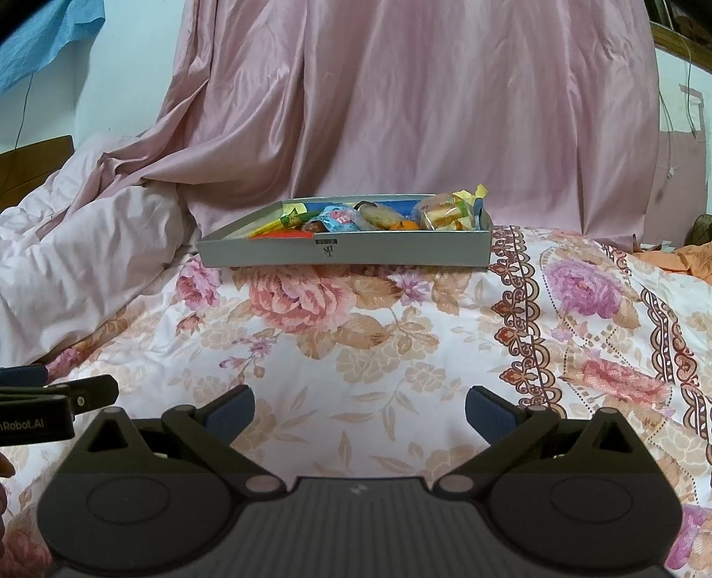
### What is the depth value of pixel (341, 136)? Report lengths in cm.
62.2 cm

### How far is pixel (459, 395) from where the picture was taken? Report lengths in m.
0.252 m

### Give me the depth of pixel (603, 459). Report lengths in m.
0.053 m

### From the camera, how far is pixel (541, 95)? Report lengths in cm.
46.5 cm

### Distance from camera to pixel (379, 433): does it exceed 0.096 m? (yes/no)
yes

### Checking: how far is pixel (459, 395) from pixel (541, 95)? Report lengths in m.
0.591 m

